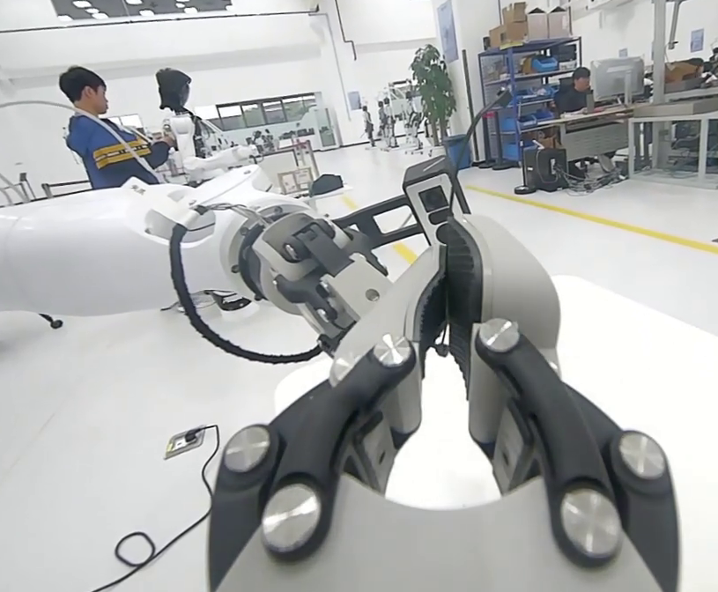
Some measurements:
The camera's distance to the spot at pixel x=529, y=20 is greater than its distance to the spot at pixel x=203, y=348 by five feet.
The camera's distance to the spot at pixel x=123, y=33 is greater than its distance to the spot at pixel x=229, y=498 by twenty-one feet.
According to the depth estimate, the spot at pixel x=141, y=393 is seven feet from the camera.
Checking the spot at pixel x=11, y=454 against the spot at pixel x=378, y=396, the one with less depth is the spot at pixel x=378, y=396.
